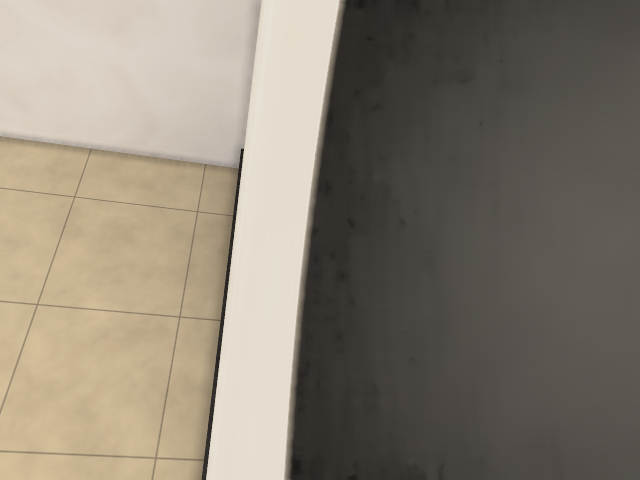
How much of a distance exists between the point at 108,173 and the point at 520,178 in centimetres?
212.4

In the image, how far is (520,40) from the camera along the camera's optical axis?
12.6cm

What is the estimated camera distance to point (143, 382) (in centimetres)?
162.1

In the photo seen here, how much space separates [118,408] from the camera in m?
1.56

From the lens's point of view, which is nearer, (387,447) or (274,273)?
(274,273)

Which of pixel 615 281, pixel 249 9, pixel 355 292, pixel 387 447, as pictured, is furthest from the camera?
pixel 249 9

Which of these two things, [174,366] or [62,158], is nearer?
[174,366]

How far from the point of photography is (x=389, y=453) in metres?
0.18

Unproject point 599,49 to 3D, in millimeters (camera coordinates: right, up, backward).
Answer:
(52, 35, -97)

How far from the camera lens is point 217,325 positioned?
1.77 metres

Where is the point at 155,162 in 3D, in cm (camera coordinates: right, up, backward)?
(-66.7, 31.4, -211.7)

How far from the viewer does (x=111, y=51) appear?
1724 millimetres

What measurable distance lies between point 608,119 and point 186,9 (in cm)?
172.0

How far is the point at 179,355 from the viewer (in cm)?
169.1

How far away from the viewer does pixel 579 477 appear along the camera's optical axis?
89mm

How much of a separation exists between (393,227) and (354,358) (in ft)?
0.24

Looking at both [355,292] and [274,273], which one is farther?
[355,292]

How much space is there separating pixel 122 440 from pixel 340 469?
4.836 ft

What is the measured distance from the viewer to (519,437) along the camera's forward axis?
108 mm

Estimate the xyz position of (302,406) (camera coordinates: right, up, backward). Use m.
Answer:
(-0.013, -0.120, -0.376)

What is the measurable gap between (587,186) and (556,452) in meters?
0.05

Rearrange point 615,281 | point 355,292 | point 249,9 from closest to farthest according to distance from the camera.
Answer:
point 615,281 → point 355,292 → point 249,9

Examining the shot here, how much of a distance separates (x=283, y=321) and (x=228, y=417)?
0.07 meters
